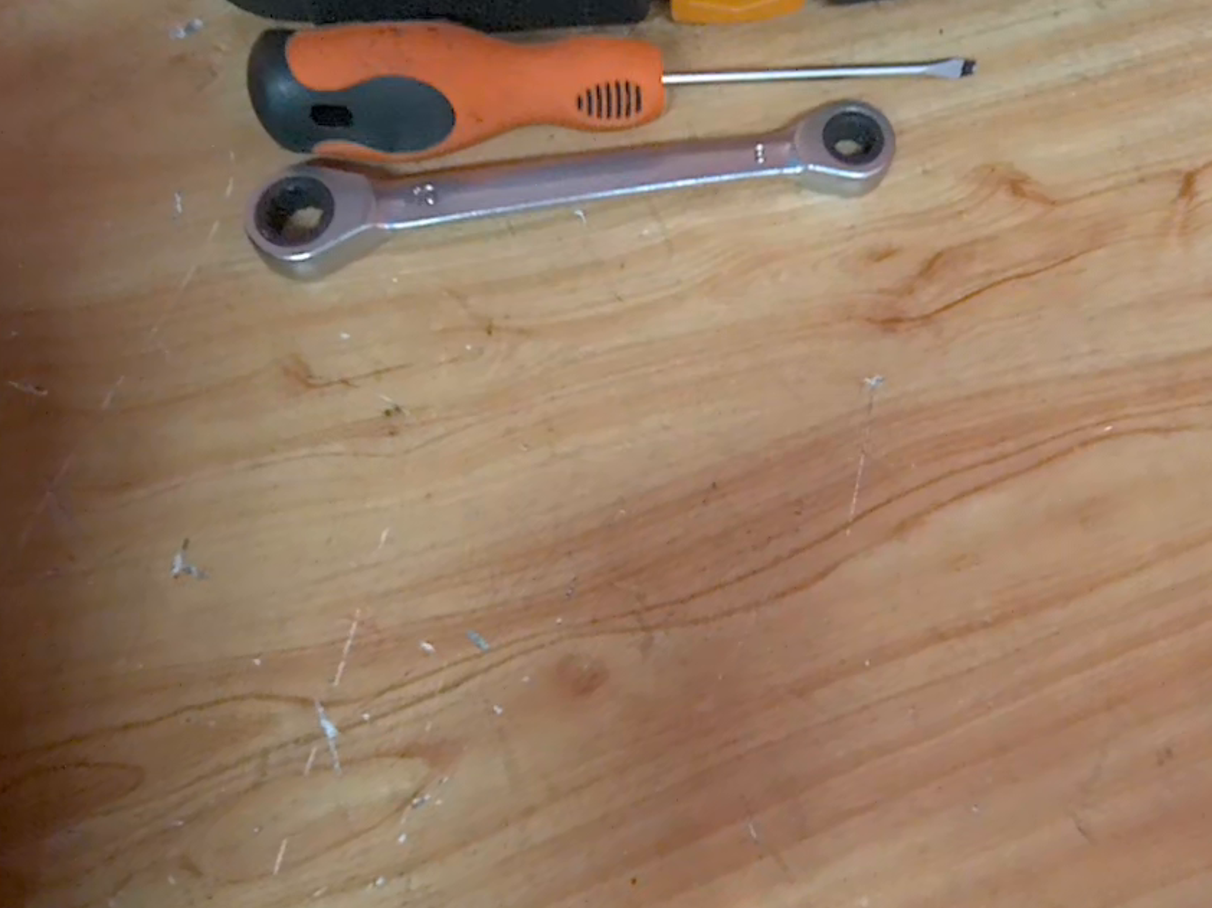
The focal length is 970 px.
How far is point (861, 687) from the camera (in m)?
0.188
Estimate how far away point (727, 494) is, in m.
0.198
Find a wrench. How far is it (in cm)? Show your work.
Location: (563, 184)
Edge pixels: (248, 228), (891, 130)
Size in the image = sqrt((891 - 248)**2 + (228 - 130)**2) = 650 px
Actual size ~ 14.0 cm
Depth = focal length * actual size / size in the image = 970 * 14.0 / 650 = 20.9 cm
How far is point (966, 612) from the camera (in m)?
0.193
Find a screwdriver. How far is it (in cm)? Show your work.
Location: (455, 105)
Edge pixels: (253, 99), (973, 68)
Size in the image = sqrt((973 - 253)**2 + (99 - 68)**2) = 721 px
Actual size ~ 15.8 cm
Depth = focal length * actual size / size in the image = 970 * 15.8 / 721 = 21.3 cm
